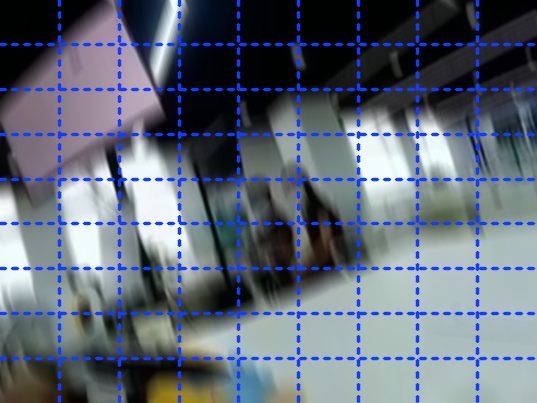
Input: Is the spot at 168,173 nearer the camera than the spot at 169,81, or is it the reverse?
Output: The spot at 169,81
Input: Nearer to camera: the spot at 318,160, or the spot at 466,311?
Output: The spot at 466,311
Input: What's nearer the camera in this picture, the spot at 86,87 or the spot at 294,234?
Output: The spot at 86,87
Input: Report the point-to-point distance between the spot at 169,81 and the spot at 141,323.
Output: Approximately 11.4 feet
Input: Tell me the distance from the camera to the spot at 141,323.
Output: Approximately 1.7 feet
